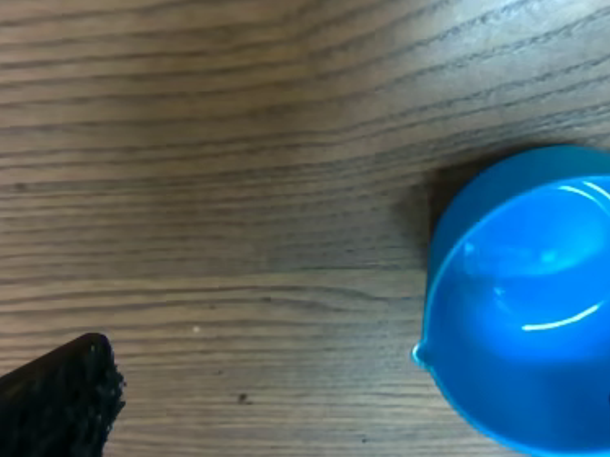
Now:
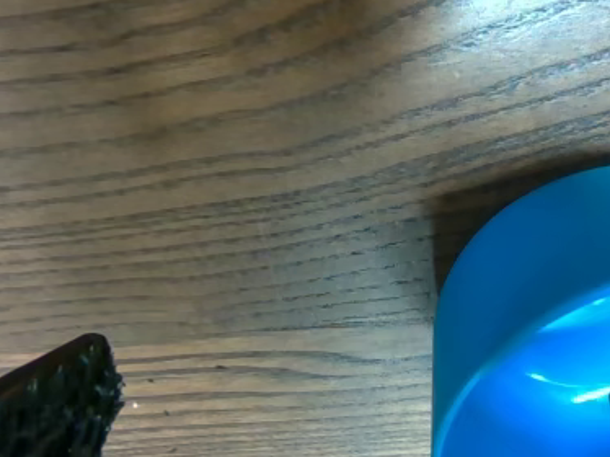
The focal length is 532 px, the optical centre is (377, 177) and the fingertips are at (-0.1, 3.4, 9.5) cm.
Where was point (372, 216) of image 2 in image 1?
[389, 182]
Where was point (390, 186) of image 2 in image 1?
[403, 161]
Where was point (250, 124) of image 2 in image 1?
[312, 112]
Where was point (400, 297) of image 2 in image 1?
[404, 247]
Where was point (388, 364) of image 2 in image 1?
[393, 302]
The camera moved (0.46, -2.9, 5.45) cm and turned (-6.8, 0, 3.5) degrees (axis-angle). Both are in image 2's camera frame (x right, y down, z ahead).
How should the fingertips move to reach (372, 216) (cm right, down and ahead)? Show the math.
In image 1: (389, 182)
Lens distortion: small
Corrected for the turn = (389, 182) rotated by (6.8, 0, -3.5) degrees = (387, 118)
Disparity in y = 118 - 216 = -98 px
Pixels from centre = 118 - 177 = -59 px
Depth = (focal length * move down - pixels from centre * move ahead) / disparity = (532 * (-2.9) - (-59) * 5.45) / (-98) = (-1542.8 - (-321.55)) / (-98) = -1221.25 / (-98) = 12.5 cm
Right of the camera = (x - centre x) * depth / focal length = (372 - 377) * 12.5 / 532 = -0.1 cm
Down from the camera = (y - centre y) * depth / focal length = (216 - 177) * 12.5 / 532 = 0.9 cm
From the fingertips = (right, down, depth) - fingertips = (-0.1, 0.9, 12.5) - (-0.1, 3.4, 9.5) = (0.0, -2.5, 3.0) cm
Is that point where the fingertips would close? no
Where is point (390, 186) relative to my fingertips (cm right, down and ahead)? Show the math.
In image 1: (403, 161)
Lens distortion: small
Corrected for the turn = (403, 161) rotated by (6.8, 0, -3.5) degrees = (400, 96)
Disparity in y = 96 - 186 = -90 px
Pixels from centre = 96 - 177 = -81 px
Depth = (focal length * move down - pixels from centre * move ahead) / disparity = (532 * (-2.9) - (-81) * 5.45) / (-90) = (-1542.8 - (-441.45)) / (-90) = -1101.35 / (-90) = 12.2 cm
Right of the camera = (x - centre x) * depth / focal length = (390 - 377) * 12.2 / 532 = 0.3 cm
Down from the camera = (y - centre y) * depth / focal length = (186 - 177) * 12.2 / 532 = 0.2 cm
From the fingertips = (right, down, depth) - fingertips = (0.3, 0.2, 12.2) - (-0.1, 3.4, 9.5) = (0.4, -3.2, 2.7) cm
Is that point where the fingertips would close? no
